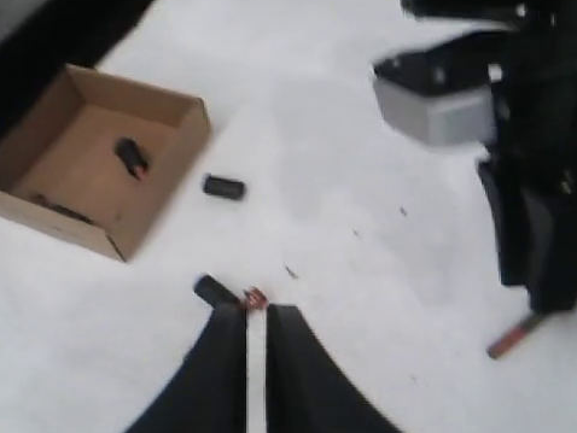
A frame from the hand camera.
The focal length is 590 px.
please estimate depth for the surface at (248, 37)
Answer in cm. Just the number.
59.9
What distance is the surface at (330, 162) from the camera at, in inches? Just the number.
20.0
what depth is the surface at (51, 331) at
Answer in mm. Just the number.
443
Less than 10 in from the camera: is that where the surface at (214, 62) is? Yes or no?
No.
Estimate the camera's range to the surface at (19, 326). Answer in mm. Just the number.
447
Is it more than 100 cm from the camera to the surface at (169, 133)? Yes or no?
No.
